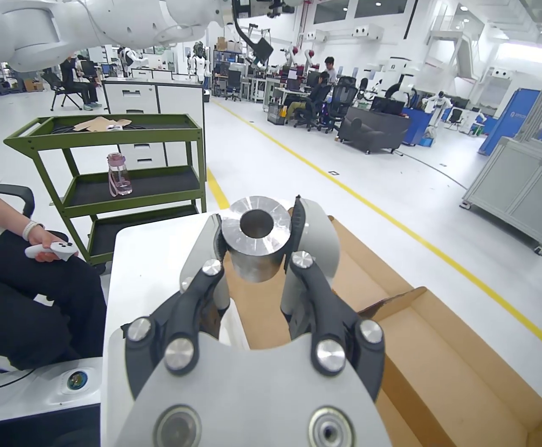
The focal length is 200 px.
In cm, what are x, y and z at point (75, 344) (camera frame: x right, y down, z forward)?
(-57.2, 40.0, 56.5)

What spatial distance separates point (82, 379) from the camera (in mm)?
473

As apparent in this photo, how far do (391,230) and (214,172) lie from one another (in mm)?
1766

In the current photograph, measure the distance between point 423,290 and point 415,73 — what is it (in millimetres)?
3493

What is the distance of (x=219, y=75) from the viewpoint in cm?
520.9

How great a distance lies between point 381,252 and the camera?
140.0 centimetres

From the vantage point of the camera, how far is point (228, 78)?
5.211 m

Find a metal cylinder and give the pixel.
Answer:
(256, 250)

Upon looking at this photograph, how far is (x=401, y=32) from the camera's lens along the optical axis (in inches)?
173.87

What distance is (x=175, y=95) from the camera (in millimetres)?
1541

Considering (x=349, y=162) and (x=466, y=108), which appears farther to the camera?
(x=466, y=108)

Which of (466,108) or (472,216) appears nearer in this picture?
(472,216)

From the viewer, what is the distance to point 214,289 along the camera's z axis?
0.082 m

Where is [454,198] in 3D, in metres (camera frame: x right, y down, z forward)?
(2.198, -0.175, 2.195)

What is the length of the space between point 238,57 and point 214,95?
1211mm

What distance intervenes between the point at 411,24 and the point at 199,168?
6471 millimetres

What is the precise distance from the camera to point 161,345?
66mm

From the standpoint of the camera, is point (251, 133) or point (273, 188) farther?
point (251, 133)
